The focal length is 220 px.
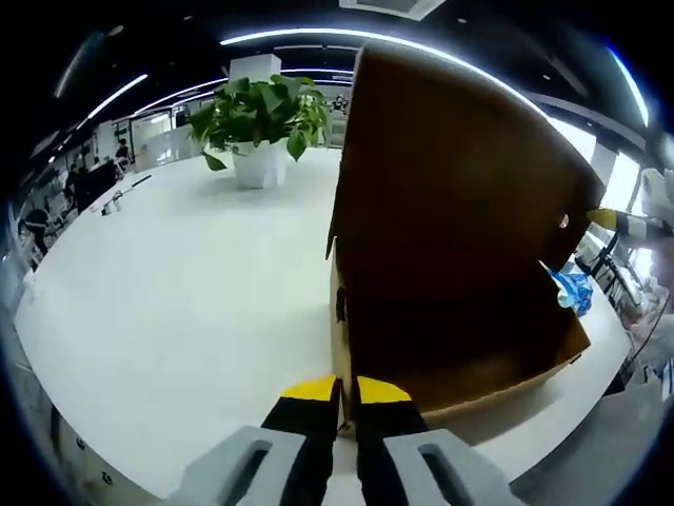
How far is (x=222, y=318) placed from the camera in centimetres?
22.4

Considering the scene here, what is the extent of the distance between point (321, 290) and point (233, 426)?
7.40 inches

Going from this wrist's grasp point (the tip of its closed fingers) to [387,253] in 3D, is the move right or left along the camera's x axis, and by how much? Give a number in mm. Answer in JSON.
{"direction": "right", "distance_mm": 39}

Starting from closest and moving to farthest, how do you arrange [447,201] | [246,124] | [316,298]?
1. [447,201]
2. [316,298]
3. [246,124]

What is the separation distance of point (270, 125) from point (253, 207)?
181 millimetres

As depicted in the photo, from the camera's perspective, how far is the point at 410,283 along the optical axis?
8.64 inches

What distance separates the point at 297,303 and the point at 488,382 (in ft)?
0.781

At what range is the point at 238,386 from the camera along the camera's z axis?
6.78 inches

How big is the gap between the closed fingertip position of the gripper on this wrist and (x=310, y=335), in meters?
0.109

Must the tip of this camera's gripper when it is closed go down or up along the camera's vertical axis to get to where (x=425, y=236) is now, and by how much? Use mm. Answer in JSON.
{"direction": "up", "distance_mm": 85}

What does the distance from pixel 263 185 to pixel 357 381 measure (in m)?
0.530

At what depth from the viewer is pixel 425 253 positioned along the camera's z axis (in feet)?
0.667

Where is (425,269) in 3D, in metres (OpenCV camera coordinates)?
(0.079, -0.005, 0.213)

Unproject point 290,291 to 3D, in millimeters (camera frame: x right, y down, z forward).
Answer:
(-71, 21, 268)

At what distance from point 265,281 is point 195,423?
0.632ft

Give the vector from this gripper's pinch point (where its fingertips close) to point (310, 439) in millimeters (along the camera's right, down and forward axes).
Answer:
(-10, 3, -67)

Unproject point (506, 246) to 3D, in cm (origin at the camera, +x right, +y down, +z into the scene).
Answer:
(17.9, -3.2, 20.2)

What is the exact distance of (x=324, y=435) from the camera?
2.44 inches

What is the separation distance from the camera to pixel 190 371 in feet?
0.555

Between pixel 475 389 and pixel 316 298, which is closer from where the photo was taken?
pixel 475 389

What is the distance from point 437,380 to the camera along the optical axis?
0.616 ft

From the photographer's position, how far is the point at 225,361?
0.188 metres

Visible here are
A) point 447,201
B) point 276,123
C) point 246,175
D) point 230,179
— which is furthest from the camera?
point 230,179

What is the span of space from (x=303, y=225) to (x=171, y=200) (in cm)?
42.9

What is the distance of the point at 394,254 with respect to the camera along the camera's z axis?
203mm

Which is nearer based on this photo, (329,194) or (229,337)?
(229,337)
